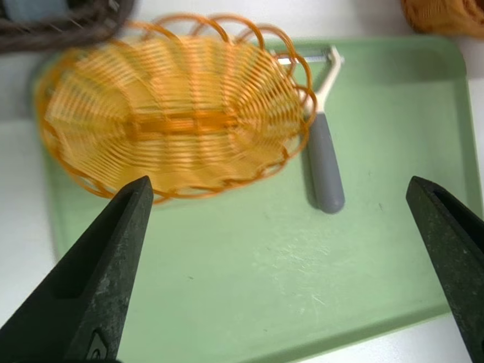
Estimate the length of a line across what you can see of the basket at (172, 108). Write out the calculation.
Physical size ≈ 20.5 cm
Edge pixels: (41, 134), (310, 82)
Size in the image = √((310 − 41)² + (134 − 82)²) = 274 px
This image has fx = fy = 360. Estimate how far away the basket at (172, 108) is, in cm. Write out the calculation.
Distance = focal length × physical size / size in the image = 360 × 20.5 / 274 = 26.9 cm
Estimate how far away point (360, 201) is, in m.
0.325
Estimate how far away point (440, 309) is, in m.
0.344
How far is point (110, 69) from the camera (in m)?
0.234
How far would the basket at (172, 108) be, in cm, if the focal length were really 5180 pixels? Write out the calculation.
Distance = focal length × physical size / size in the image = 5180 × 20.5 / 274 = 387.6 cm
